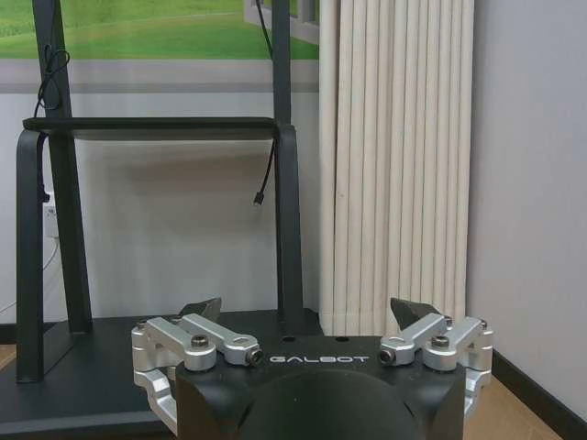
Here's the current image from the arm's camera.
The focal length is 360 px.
What depth would a depth sensor at the camera report for the TV stand at (174, 129), in cm? Roughly is fine. Write numbers in words. Answer: Seventy-one centimetres
Range to pixel (182, 82), in cm? Roughly is fine. Write numbers in words. Answer: Ninety-five centimetres
Which has the lower depth value, pixel (348, 135) or pixel (240, 187)? Answer: Pixel (348, 135)
What's the distance to pixel (509, 358) from the camera position, in cm? Roughly is fine. Write numbers in words. Answer: Eighty-two centimetres
Need depth of pixel (393, 167) from the camera. Measure in cm. Roughly is fine. Write numbers in words. Answer: Eighty-eight centimetres
How far does the camera sit from pixel (128, 149), in cm? Roughly is fine. Write numbers in words. Answer: Ninety-seven centimetres
